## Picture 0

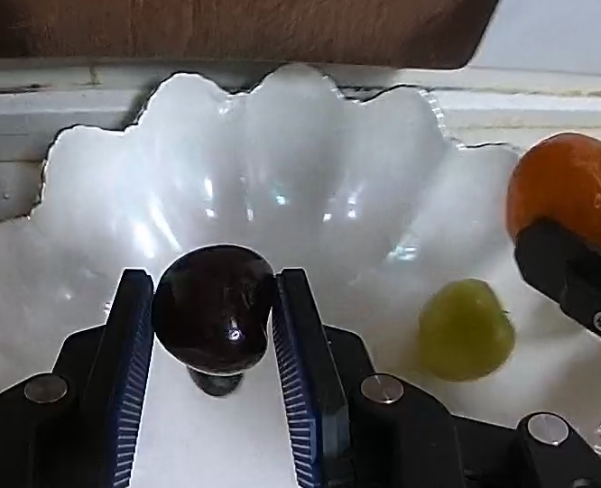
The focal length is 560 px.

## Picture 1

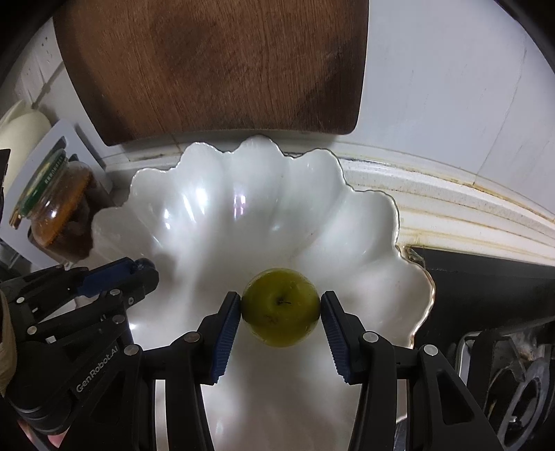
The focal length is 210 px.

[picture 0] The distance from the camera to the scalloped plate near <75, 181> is 0.224 m.
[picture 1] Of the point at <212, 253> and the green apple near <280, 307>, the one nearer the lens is the green apple near <280, 307>.
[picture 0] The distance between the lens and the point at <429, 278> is 0.293 m.
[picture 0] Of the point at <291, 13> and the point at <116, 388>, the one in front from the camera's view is the point at <116, 388>.
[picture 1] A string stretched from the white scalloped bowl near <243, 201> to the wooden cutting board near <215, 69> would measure 0.124 m.
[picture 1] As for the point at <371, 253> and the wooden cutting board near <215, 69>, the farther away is the point at <371, 253>.
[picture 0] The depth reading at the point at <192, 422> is 0.235 m.
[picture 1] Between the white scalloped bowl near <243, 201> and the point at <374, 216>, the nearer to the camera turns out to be the point at <374, 216>.
